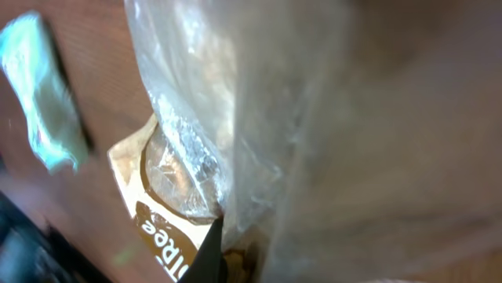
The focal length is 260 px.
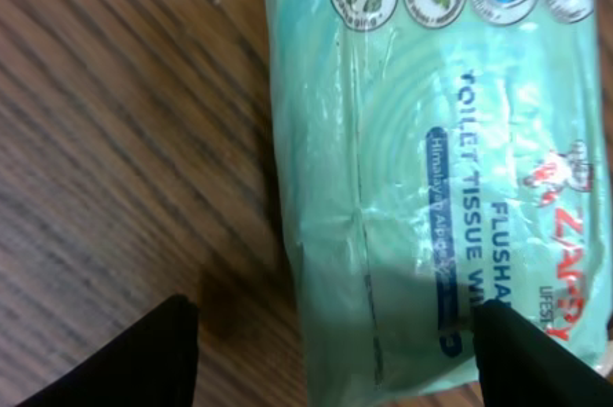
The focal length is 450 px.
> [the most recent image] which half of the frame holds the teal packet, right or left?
Right
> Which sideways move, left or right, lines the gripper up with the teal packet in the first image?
Left
